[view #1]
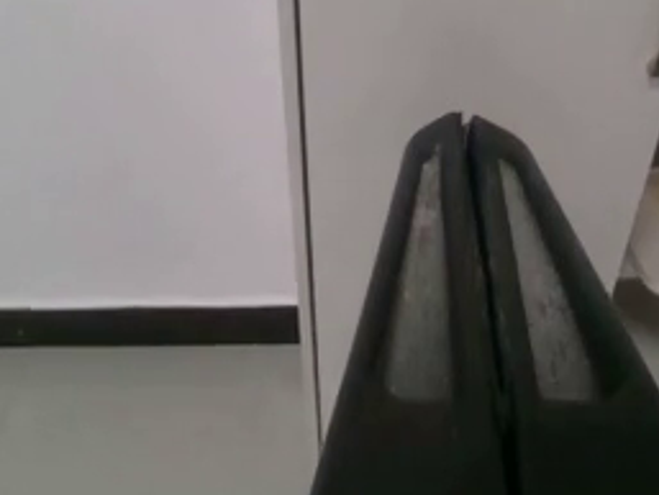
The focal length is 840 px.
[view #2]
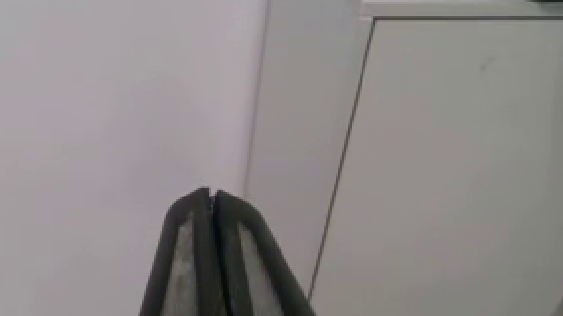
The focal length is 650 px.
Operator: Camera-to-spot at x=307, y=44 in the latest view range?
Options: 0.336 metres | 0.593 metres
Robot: 0.593 metres
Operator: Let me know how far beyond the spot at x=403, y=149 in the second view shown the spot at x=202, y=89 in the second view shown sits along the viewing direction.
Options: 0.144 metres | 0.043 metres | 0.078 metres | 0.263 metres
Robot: 0.263 metres
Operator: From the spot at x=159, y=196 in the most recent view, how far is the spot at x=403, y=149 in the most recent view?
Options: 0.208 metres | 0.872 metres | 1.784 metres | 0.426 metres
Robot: 0.426 metres
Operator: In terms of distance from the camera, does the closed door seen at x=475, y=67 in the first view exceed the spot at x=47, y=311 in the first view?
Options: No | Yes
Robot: No
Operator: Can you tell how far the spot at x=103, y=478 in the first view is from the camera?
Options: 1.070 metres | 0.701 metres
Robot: 1.070 metres
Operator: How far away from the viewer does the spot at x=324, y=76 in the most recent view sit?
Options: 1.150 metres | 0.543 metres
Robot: 0.543 metres
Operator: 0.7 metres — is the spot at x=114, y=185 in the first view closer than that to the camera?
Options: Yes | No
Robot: No
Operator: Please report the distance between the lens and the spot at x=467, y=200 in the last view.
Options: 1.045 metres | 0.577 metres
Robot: 0.577 metres
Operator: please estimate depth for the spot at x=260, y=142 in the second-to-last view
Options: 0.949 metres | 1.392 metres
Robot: 0.949 metres
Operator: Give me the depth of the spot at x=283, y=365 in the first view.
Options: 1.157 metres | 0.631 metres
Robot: 1.157 metres
